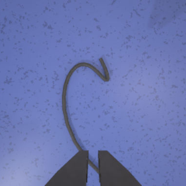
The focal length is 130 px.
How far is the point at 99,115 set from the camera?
0.225 meters

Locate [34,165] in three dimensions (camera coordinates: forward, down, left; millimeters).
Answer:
(222, 122, 99)

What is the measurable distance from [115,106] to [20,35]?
191 millimetres

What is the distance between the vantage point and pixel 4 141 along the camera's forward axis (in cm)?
21.7

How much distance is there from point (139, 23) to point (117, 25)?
0.038m

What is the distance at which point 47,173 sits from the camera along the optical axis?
0.737 feet

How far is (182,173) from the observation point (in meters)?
0.242

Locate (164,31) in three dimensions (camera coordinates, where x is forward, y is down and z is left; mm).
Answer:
(225, -105, -122)

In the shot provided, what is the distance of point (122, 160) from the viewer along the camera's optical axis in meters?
0.233

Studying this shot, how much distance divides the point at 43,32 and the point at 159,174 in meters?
0.317

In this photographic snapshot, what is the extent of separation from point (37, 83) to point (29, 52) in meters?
0.051

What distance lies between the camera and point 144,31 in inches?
8.75

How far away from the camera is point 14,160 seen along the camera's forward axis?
220mm

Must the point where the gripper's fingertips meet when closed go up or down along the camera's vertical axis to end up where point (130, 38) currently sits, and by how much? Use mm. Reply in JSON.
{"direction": "up", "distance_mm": 136}

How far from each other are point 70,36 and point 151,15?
0.141 m

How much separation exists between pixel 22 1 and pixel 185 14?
270 millimetres

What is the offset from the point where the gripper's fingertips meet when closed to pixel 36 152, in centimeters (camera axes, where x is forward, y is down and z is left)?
(12.3, 5.5, 9.5)

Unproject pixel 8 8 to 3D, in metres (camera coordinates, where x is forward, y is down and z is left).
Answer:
(0.206, -0.131, 0.131)

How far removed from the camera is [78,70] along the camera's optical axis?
0.717 feet

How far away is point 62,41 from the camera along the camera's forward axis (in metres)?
0.214
